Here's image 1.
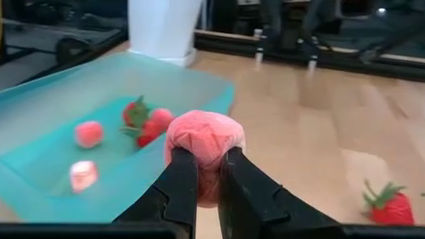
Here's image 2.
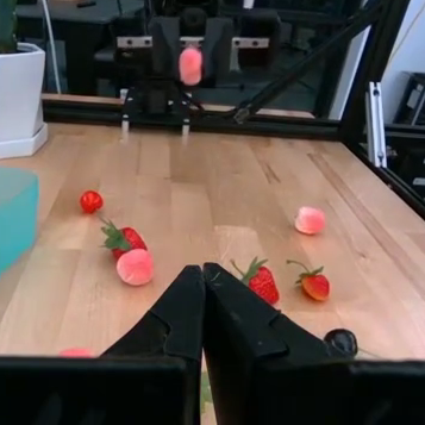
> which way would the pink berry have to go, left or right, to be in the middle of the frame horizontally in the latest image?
right
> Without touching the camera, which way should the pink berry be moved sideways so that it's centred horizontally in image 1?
right
